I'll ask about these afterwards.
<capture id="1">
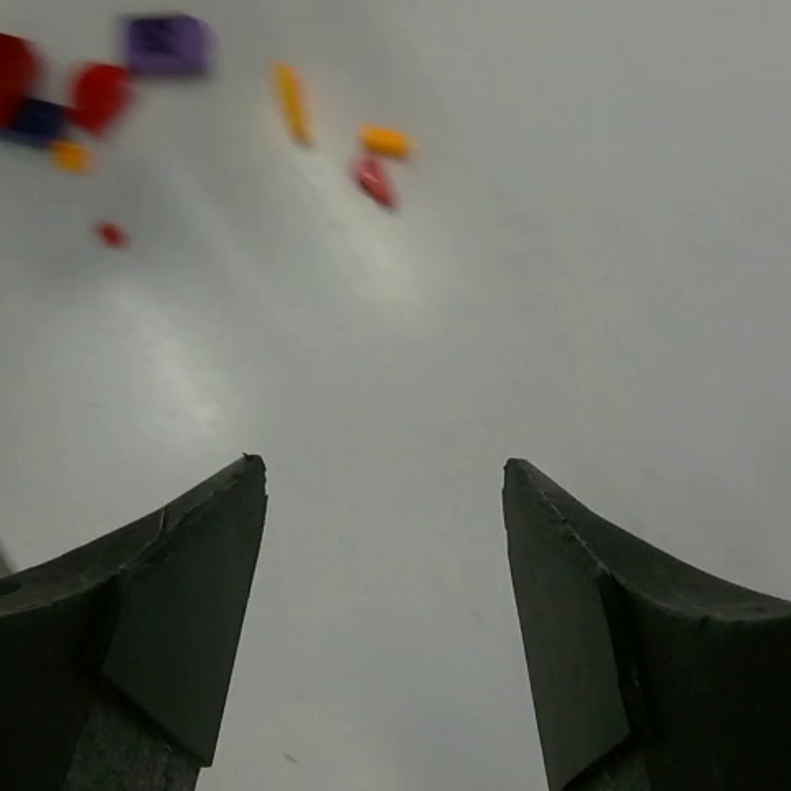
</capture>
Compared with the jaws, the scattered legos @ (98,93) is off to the left.
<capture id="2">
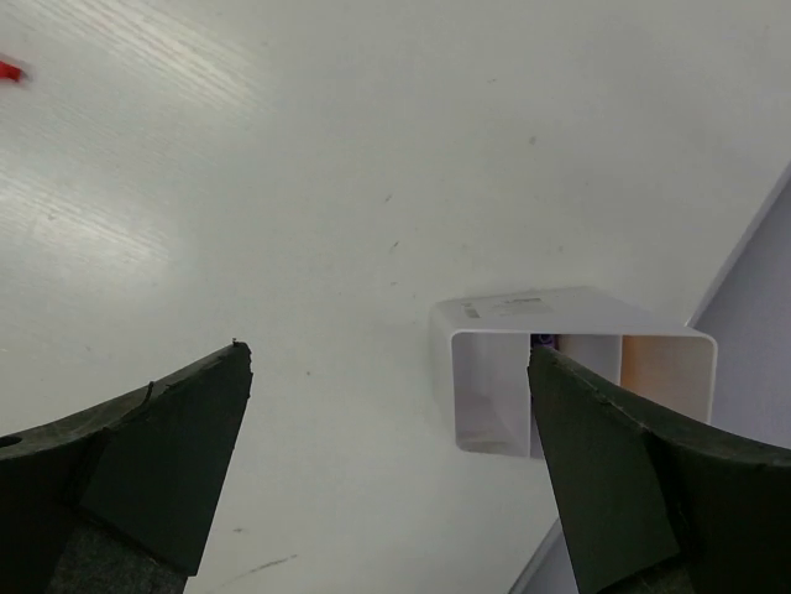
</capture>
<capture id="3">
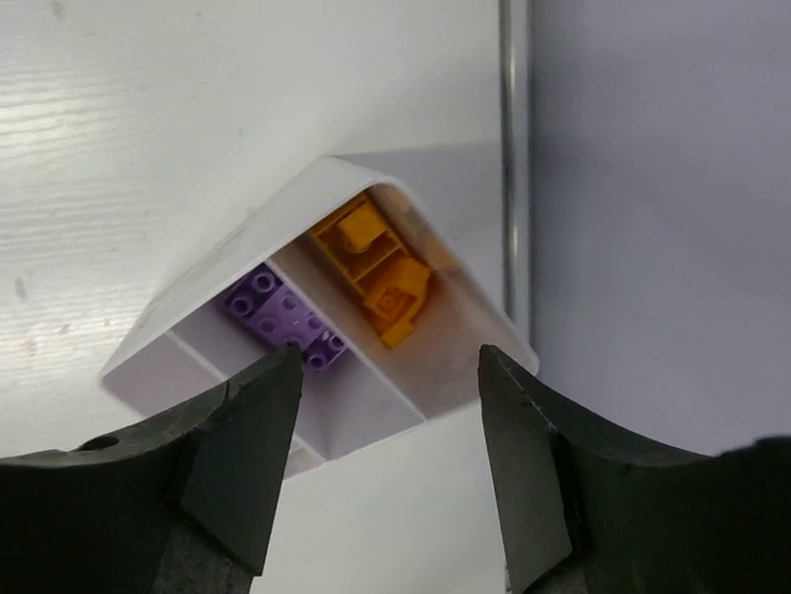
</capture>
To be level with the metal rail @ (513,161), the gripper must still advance 6.9 inches.
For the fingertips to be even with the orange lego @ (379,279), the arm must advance 3.3 inches.
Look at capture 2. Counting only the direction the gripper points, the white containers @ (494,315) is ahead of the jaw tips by 5.1 inches.
